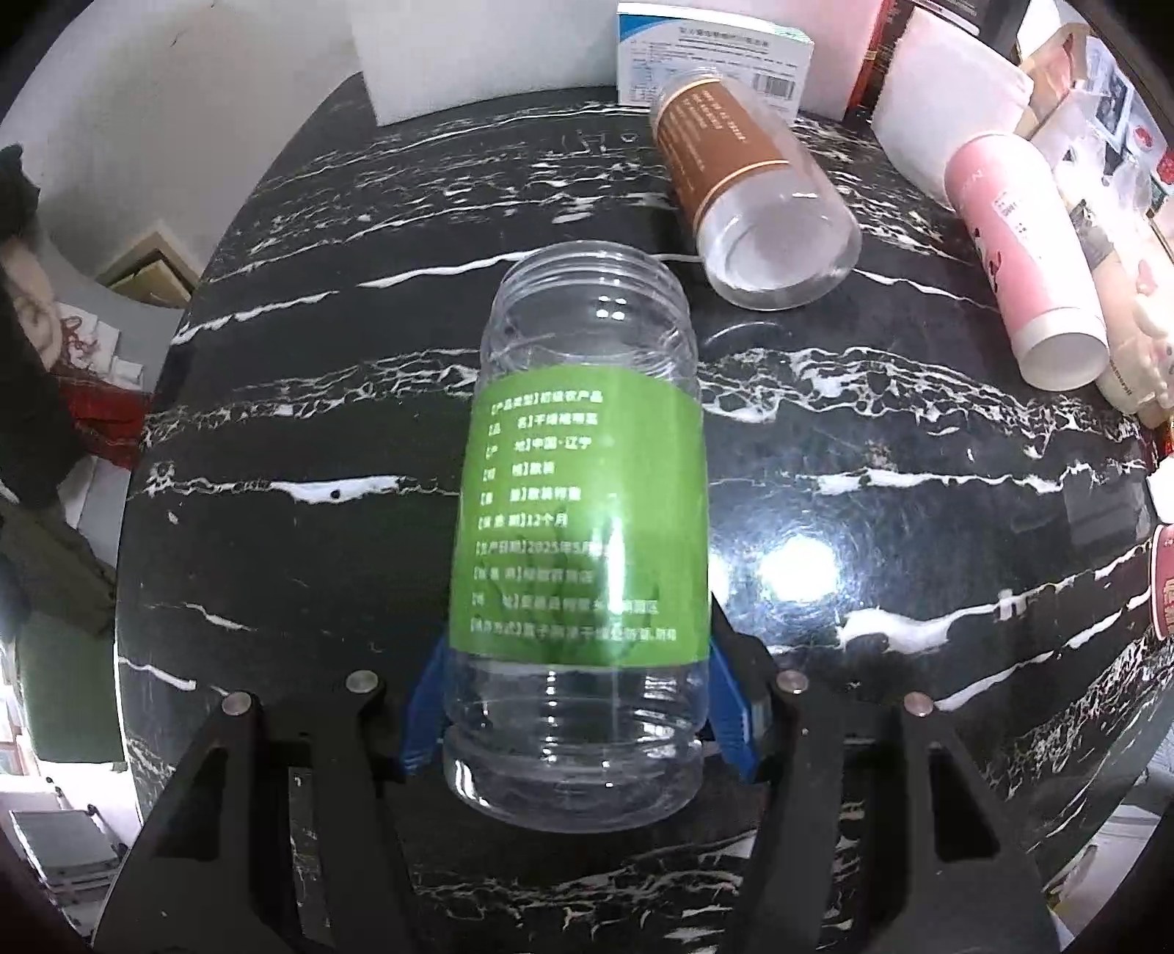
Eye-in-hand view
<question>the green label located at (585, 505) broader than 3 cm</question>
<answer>yes</answer>
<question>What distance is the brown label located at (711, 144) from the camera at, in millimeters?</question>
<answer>128 mm</answer>
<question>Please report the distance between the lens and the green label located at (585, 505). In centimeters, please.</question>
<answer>8.0 cm</answer>
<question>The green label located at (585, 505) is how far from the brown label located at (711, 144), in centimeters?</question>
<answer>14.2 cm</answer>
